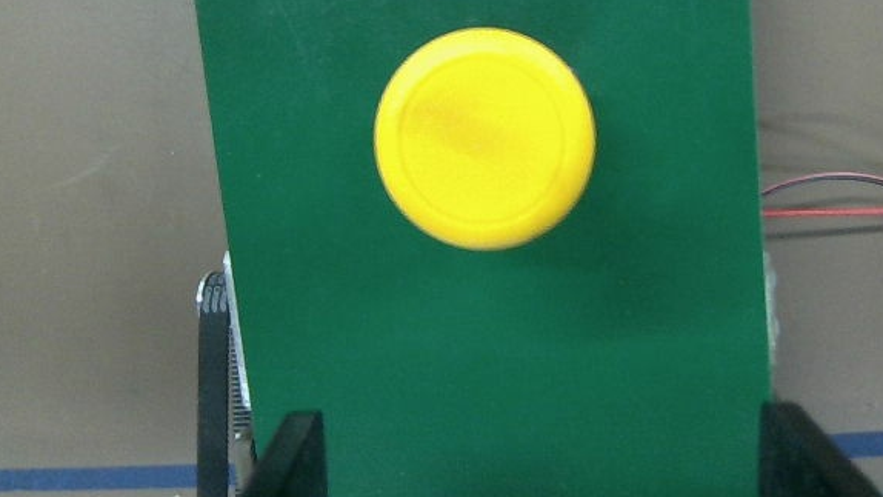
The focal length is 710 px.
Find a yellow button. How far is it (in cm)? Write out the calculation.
Position in the image: (483, 119)
Edges: (374, 138), (594, 138)
Size in pixels = 594 − 374 = 220 px
True size ≈ 4.8 cm
Distance from the camera = focal length × true size / size in pixels = 710 × 4.8 / 220 = 15.5 cm
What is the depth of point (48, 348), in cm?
29.0
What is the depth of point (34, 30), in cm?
27.7
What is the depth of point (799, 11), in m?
0.252
